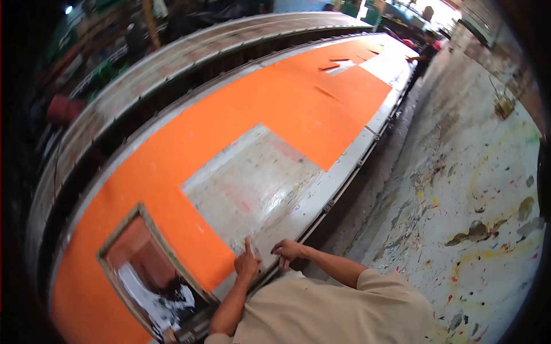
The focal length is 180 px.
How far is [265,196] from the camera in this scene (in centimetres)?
78.9

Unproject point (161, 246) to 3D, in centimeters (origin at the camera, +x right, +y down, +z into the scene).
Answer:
(-48.8, 28.1, 55.2)

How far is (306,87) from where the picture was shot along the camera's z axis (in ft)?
3.331

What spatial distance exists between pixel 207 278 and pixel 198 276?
1.66 inches

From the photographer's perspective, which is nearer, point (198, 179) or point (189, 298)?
point (189, 298)

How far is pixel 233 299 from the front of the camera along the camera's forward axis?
42.5cm

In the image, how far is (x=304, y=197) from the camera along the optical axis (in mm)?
807

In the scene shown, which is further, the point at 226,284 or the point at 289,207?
the point at 289,207

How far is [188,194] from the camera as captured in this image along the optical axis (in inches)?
30.05

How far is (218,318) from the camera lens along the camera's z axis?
13.40 inches

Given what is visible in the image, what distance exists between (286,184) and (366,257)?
28.22 inches

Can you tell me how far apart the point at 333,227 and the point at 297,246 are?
3.746 feet

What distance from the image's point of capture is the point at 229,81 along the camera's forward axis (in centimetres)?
104.4

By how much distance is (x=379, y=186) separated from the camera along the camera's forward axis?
1643mm

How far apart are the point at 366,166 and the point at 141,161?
2.246m

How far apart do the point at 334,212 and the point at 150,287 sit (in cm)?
166.2

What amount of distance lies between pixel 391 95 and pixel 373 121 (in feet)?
1.679

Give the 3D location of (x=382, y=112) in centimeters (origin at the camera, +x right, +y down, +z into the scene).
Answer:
(78.6, -50.1, 114.5)

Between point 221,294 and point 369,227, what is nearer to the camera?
point 221,294

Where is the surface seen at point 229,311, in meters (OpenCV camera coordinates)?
(-0.147, 0.381, 0.373)

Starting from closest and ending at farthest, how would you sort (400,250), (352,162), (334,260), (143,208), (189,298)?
(334,260), (189,298), (143,208), (400,250), (352,162)

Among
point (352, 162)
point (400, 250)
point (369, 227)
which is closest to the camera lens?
point (400, 250)

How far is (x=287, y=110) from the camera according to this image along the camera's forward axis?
1.003 m
